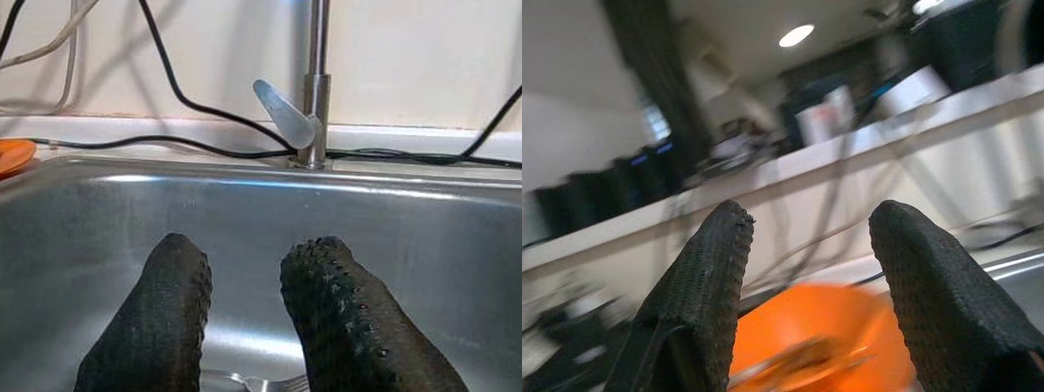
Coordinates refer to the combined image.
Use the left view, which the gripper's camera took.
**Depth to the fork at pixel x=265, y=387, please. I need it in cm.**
approx. 42.0 centimeters

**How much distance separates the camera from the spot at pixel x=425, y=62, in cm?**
approx. 50.1 centimeters

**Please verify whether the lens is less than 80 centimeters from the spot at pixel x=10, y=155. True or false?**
true

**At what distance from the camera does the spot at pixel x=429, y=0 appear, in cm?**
approx. 48.4 centimeters

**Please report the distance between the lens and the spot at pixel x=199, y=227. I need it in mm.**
approx. 453 millimeters

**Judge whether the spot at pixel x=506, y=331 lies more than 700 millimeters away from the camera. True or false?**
false

